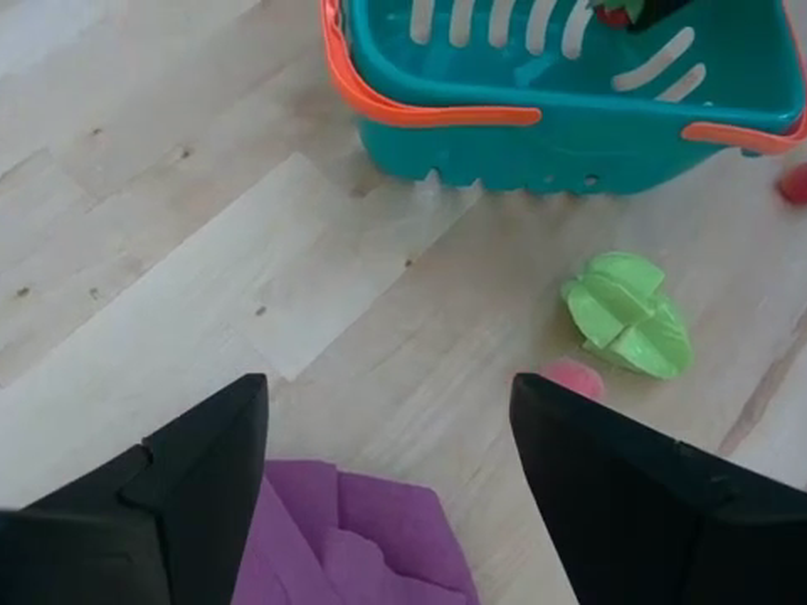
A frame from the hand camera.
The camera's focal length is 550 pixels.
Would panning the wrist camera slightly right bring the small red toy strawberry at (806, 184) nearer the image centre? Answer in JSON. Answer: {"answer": "yes"}
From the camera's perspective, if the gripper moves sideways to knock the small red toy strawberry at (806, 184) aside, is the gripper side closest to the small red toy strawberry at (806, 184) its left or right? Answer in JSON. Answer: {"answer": "right"}
